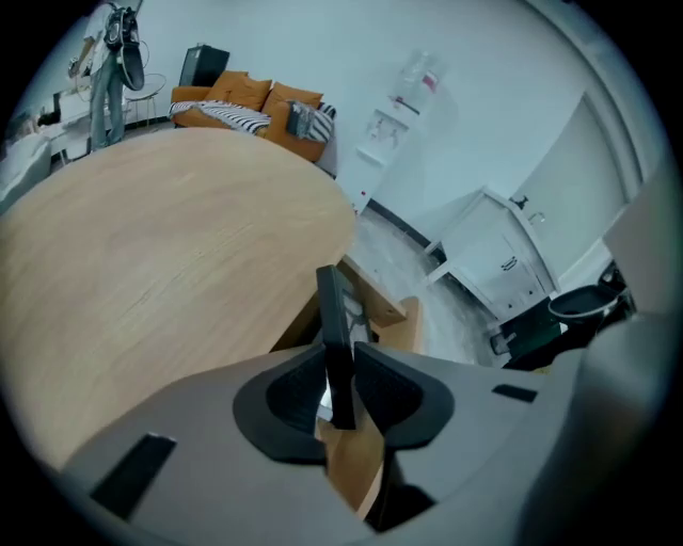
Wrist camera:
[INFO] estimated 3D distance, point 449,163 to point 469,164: 15.9 centimeters
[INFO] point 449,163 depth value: 98.7 centimeters
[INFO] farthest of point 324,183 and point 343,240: point 324,183
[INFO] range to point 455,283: 136.1 centimeters
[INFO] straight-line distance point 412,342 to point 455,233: 133.9 centimeters
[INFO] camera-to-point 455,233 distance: 115.0 centimeters
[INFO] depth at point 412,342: 19.8 centimeters
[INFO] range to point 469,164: 92.6 centimeters
